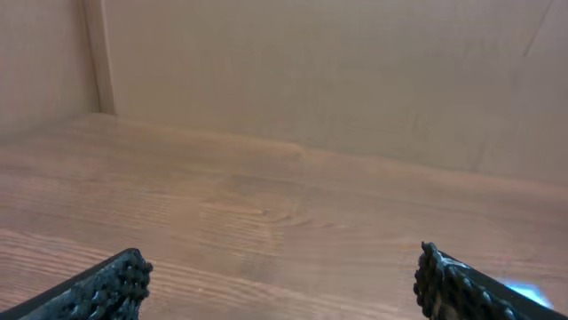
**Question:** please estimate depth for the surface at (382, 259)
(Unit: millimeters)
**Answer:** About 352 mm

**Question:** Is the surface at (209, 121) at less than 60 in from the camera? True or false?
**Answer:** True

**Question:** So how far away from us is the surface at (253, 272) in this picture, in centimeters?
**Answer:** About 31.4 cm

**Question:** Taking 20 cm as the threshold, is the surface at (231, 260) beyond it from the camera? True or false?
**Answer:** True

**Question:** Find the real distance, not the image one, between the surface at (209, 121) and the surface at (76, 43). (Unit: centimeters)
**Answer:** About 32.5 cm

